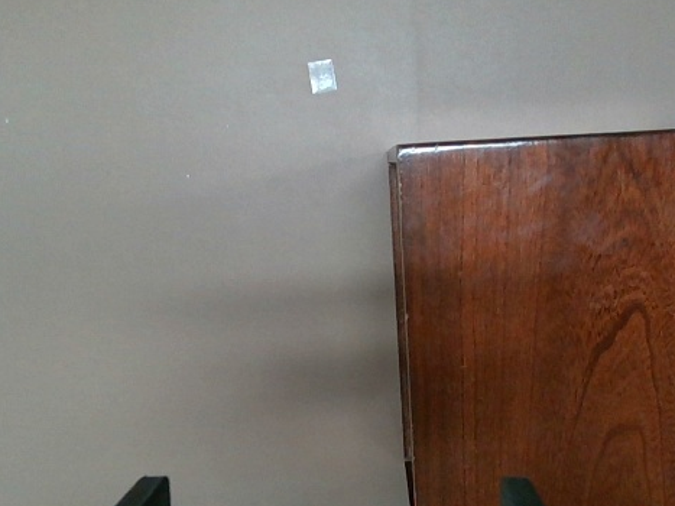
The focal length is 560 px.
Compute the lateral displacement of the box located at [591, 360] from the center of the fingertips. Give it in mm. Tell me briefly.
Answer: It comes to 162mm right.
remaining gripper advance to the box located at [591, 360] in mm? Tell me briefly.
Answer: Around 220mm to go.
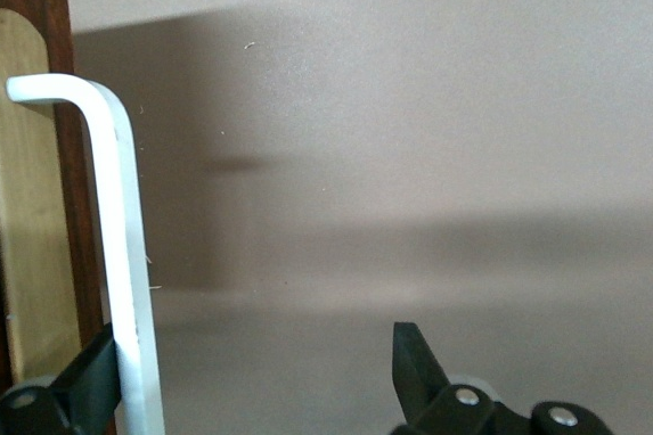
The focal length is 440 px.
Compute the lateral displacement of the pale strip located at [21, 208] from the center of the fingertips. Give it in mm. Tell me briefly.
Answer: It comes to 73mm left.
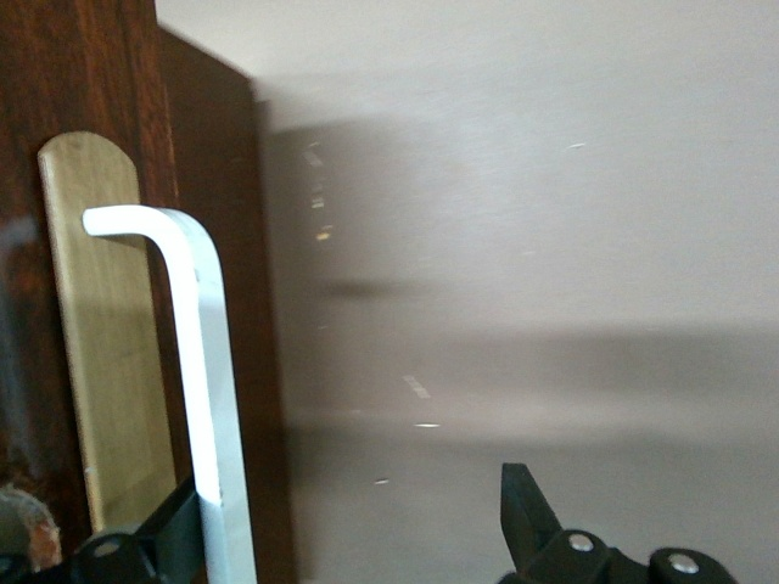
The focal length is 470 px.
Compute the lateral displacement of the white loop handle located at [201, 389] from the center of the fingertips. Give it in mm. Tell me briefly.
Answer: It comes to 39mm left.
